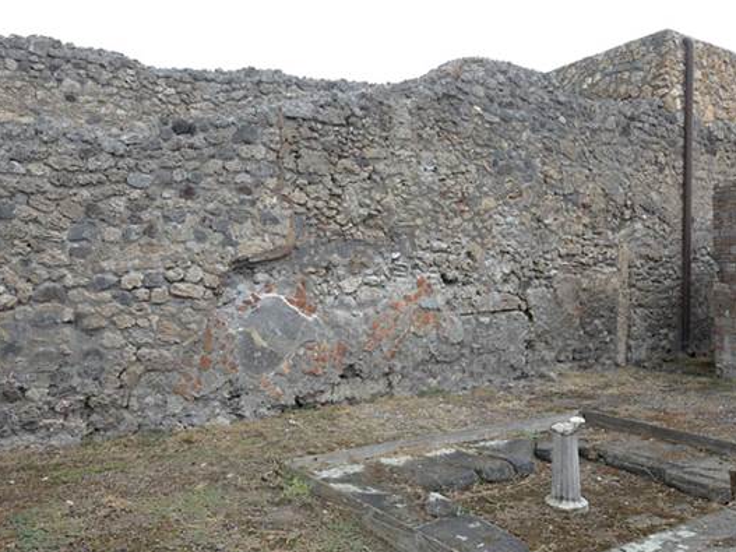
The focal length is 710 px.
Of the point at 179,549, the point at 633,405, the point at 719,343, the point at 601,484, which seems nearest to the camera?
the point at 179,549

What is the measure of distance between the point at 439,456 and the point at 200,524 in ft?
6.66

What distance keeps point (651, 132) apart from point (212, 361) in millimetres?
7189

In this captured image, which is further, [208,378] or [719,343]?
[719,343]

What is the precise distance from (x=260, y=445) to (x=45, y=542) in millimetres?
2151

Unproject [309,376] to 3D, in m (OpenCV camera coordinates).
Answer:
(-0.57, 0.98, 6.88)

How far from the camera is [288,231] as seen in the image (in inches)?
266

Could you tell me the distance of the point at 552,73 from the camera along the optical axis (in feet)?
44.5

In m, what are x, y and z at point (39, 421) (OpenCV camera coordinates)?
(-2.59, 1.15, 5.59)

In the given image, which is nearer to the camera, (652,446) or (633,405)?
(652,446)

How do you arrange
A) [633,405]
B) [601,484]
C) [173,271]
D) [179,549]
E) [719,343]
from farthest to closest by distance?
[719,343] → [633,405] → [173,271] → [601,484] → [179,549]

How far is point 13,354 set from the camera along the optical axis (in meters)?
5.51

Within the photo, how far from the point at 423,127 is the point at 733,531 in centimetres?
519

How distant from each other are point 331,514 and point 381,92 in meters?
4.84

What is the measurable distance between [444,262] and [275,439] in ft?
9.80

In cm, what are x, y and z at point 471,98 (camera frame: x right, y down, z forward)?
(120, -207, 823)

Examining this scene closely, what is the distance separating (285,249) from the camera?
22.0 ft

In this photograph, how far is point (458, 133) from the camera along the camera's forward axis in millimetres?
8072

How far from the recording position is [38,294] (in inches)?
221

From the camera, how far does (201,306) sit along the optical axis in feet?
20.5

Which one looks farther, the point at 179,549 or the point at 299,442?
the point at 299,442

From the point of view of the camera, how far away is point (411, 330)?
7592 millimetres

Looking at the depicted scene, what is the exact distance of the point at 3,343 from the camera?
5475 millimetres
